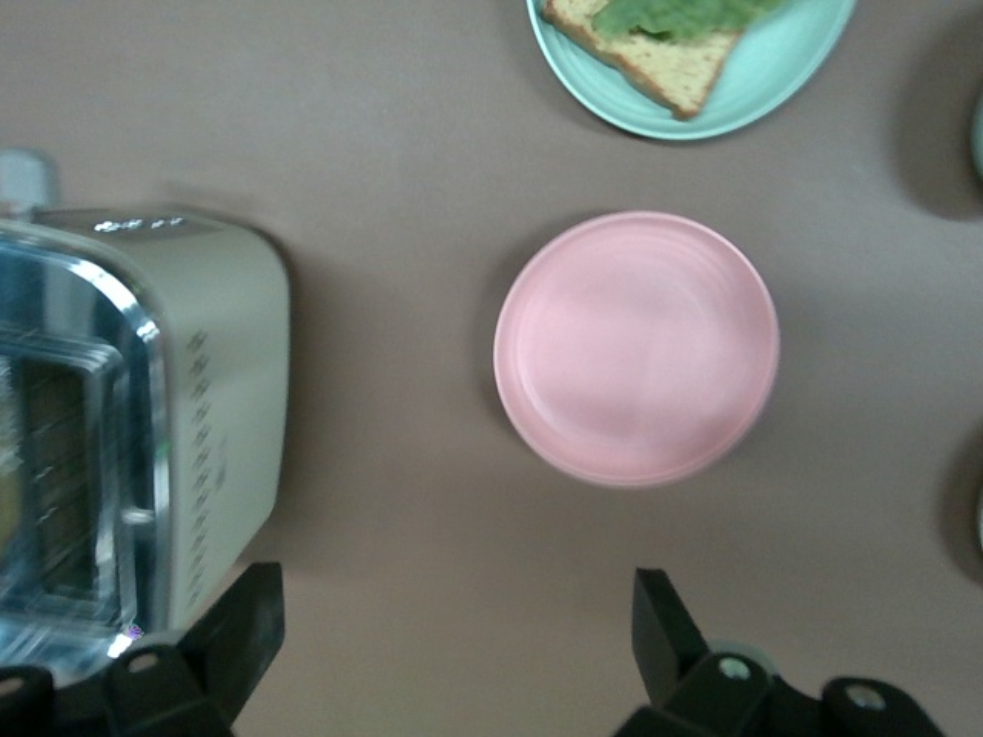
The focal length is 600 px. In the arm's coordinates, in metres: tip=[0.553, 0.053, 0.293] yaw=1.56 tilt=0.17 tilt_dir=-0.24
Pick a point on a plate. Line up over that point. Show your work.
Plate: pixel (636, 333)
Going straight down, the gripper lands at: (496, 366)
Error right in the picture ≈ 0.101 m
Error up in the picture ≈ 0.020 m
Picture right, in the arm's axes = (cos(yaw), sin(yaw)) = (cos(1.56), sin(1.56)) = (0.011, 1.000)
Picture up, in the arm's axes = (-sin(yaw), cos(yaw)) = (-1.000, 0.011)
Move = error right × picture right + error up × picture up = 0.101 × (0.011, 1.000) + 0.020 × (-1.000, 0.011) = (-0.019, 0.101) m
Goal = tip + move = (0.553, 0.053) + (-0.019, 0.101) = (0.534, 0.154) m
Length of the move = √((-0.019)² + 0.101²) = 0.103 m
Lined up before moving (within 0.02 m)? 0.103 ≥ 0.02, so no
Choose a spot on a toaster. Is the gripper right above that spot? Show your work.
Toaster: pixel (145, 321)
Going straight down, the gripper lands at: (496, 366)
Error right in the picture ≈ -0.153 m
Error up in the picture ≈ 0.059 m
Picture right, in the arm's axes = (cos(yaw), sin(yaw)) = (cos(1.56), sin(1.56)) = (0.011, 1.000)
Picture up, in the arm's axes = (-sin(yaw), cos(yaw)) = (-1.000, 0.011)
Move = error right × picture right + error up × picture up = -0.153 × (0.011, 1.000) + 0.059 × (-1.000, 0.011) = (-0.061, -0.152) m
Goal = tip + move = (0.553, 0.053) + (-0.061, -0.152) = (0.492, -0.099) m
Length of the move = √((-0.061)² + (-0.152)²) = 0.164 m
Lined up (within 0.02 m)? 0.164 ≥ 0.02, so no
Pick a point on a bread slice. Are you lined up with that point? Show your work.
Bread slice: pixel (678, 72)
Going straight down, the gripper lands at: (496, 366)
Error right in the picture ≈ 0.115 m
Error up in the picture ≈ 0.188 m
Picture right, in the arm's axes = (cos(yaw), sin(yaw)) = (cos(1.56), sin(1.56)) = (0.011, 1.000)
Picture up, in the arm's axes = (-sin(yaw), cos(yaw)) = (-1.000, 0.011)
Move = error right × picture right + error up × picture up = 0.115 × (0.011, 1.000) + 0.188 × (-1.000, 0.011) = (-0.187, 0.117) m
Goal = tip + move = (0.553, 0.053) + (-0.187, 0.117) = (0.366, 0.170) m
Length of the move = √((-0.187)² + 0.117²) = 0.221 m
Lined up (within 0.02 m)? 0.221 ≥ 0.02, so no
